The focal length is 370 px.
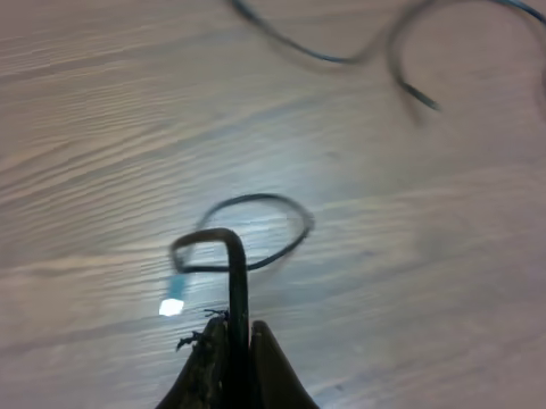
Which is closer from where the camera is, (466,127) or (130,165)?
(130,165)

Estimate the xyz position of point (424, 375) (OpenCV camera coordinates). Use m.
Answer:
(0.142, 0.161, 0.357)

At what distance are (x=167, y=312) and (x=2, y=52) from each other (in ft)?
1.117

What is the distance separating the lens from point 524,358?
14.38 inches

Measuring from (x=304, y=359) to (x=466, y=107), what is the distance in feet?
1.026

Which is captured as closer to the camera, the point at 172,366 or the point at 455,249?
the point at 172,366

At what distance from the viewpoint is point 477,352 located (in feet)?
1.192

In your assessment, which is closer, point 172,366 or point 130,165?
point 172,366

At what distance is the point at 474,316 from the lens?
0.369 meters

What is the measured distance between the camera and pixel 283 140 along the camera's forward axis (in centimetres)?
38.8

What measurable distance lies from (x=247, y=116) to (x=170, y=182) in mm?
107

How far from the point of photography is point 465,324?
36.7 cm

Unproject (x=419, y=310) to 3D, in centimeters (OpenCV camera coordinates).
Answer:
(14.1, 10.3, 36.7)

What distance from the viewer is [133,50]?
396 mm

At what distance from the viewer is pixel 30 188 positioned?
0.362m

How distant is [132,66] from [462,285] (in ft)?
1.347

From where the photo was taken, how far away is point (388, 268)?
0.372 m

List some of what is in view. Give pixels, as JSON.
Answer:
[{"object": "cables", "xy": [238, 273]}]
